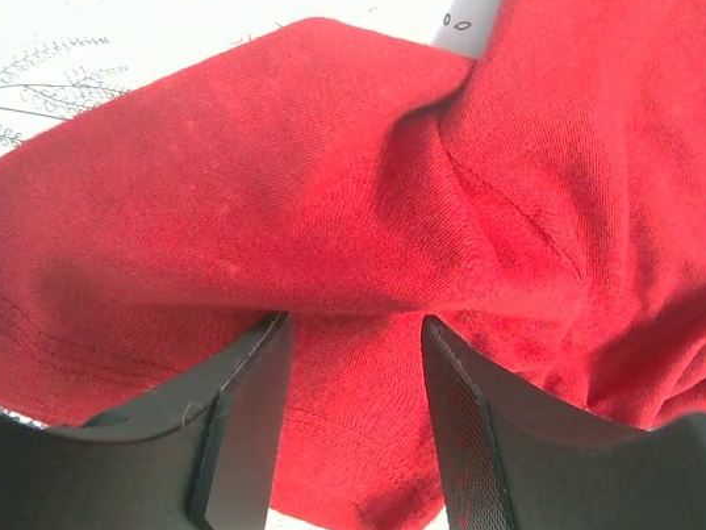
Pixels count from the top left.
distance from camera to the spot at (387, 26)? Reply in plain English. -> Depth: 12.3 cm.
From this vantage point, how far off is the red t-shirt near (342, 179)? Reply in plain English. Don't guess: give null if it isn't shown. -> Somewhere near 13.0 cm.
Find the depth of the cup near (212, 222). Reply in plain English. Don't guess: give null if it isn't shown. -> null
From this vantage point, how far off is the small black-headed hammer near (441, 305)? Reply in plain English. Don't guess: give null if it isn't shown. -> null
